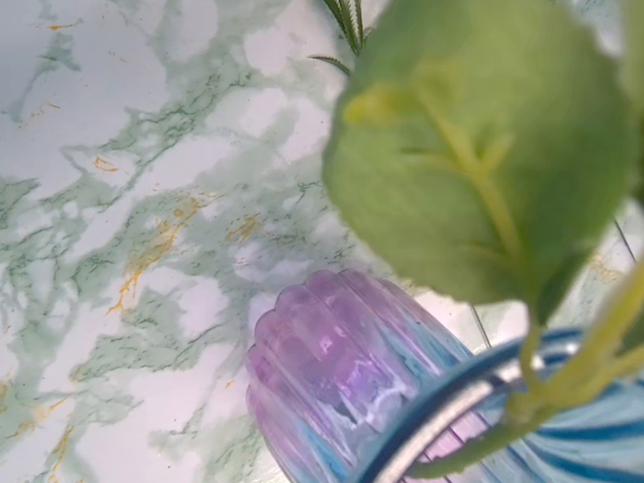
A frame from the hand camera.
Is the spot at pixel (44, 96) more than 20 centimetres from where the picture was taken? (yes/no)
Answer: Yes.
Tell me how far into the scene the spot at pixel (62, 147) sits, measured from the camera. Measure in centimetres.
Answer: I'd estimate 26.4 centimetres.
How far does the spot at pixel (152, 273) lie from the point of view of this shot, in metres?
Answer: It's 0.274 metres away.
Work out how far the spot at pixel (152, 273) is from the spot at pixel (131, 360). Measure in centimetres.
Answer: Roughly 4.7 centimetres in a straight line.
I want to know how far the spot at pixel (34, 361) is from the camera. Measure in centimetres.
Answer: Around 26.2 centimetres.
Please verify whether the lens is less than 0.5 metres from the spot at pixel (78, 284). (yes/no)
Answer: Yes.
